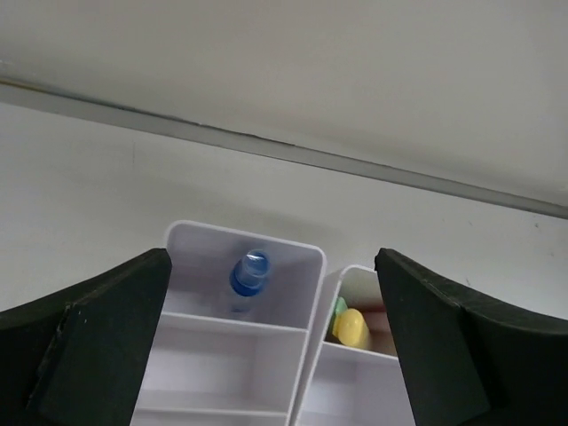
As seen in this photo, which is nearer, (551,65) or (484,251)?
(551,65)

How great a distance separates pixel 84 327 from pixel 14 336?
0.022m

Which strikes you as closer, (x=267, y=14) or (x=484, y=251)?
(x=267, y=14)

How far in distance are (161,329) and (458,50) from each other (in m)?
0.326

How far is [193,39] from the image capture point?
27.1cm

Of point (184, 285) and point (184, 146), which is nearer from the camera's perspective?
point (184, 285)

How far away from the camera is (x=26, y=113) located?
308 millimetres

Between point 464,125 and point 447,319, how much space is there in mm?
342

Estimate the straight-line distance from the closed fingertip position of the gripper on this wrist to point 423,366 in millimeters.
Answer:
72

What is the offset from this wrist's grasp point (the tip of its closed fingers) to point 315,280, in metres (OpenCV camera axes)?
(0.024, 0.024, 0.071)

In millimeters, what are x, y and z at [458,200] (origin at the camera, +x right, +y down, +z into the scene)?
(230, -24, 463)

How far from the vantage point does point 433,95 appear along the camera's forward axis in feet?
1.066

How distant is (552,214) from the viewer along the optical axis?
1.748 feet

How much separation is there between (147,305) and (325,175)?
0.991 feet

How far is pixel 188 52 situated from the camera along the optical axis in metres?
0.285

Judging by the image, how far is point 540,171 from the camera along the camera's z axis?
458 mm

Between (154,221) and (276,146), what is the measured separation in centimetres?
16.3

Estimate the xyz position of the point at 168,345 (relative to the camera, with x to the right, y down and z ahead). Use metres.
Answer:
(-0.095, 0.103, 0.278)

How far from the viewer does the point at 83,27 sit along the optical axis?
0.865ft

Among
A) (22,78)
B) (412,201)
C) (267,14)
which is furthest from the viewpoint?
(412,201)

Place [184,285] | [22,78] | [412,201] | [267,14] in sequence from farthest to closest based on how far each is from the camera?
[412,201], [22,78], [184,285], [267,14]

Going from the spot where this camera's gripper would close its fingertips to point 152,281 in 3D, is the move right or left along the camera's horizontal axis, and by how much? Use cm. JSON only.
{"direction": "left", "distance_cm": 4.5}

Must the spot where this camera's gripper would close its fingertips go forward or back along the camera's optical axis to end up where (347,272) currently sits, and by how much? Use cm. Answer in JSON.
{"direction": "forward", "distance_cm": 7.3}

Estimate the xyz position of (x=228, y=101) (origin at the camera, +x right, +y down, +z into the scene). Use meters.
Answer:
(-0.058, -0.115, 0.344)

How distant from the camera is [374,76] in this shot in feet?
1.000

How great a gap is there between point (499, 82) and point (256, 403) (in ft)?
1.105

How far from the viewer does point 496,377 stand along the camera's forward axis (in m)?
0.066
